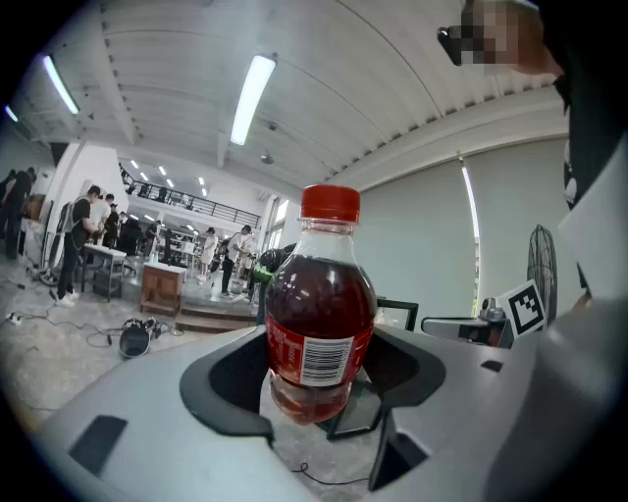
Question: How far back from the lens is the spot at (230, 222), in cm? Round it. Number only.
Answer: 439

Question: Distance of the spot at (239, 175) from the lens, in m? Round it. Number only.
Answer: 2.37

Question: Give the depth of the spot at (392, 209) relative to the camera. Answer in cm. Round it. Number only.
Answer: 168

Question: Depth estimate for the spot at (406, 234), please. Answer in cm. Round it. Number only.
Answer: 148

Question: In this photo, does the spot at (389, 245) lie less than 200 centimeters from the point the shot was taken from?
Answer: Yes.

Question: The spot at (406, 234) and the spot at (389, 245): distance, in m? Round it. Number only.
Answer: 0.24

